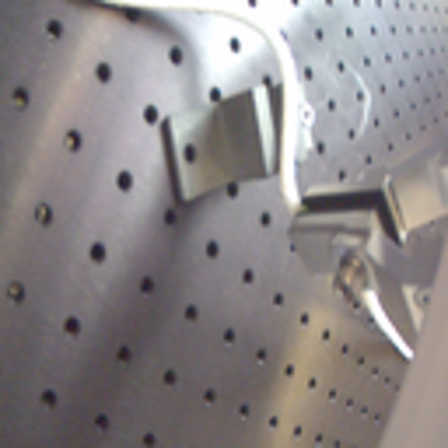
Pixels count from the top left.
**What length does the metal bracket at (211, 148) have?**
around 0.047 meters

